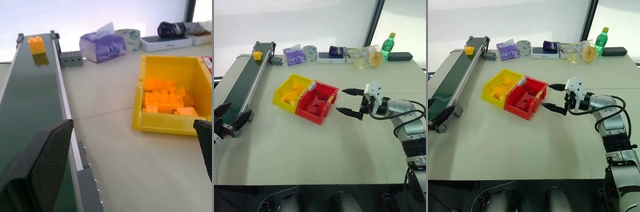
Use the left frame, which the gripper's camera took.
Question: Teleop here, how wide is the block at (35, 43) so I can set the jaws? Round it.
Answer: That'd be about 3 cm.

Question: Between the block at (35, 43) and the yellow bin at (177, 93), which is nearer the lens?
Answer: I'd say the yellow bin.

